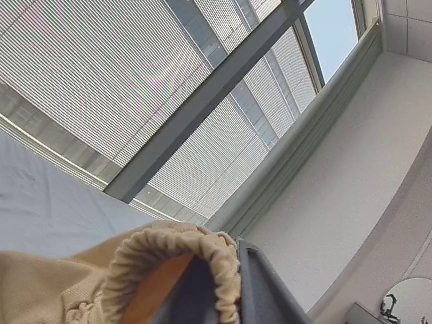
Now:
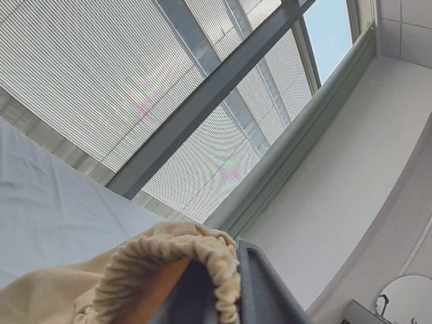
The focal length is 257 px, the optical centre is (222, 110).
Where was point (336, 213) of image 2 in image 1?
[339, 215]
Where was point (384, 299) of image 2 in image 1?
[391, 298]
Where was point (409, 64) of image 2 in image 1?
[417, 60]
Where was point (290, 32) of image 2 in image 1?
[290, 30]
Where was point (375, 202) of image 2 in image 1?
[379, 204]
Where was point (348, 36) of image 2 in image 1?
[353, 32]
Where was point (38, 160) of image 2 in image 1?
[32, 168]
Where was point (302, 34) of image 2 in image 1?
[303, 32]
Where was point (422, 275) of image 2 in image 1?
[428, 278]
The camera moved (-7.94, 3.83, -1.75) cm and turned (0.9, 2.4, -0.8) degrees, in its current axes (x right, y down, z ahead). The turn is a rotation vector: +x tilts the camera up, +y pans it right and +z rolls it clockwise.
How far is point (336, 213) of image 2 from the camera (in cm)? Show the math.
In image 1: (339, 215)
Lens distortion: too large to triangulate
Depth by eye ≈ 180.7 cm
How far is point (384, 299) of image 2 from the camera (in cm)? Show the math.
In image 1: (391, 298)
Lens distortion: too large to triangulate
Depth by eye ≈ 170.3 cm
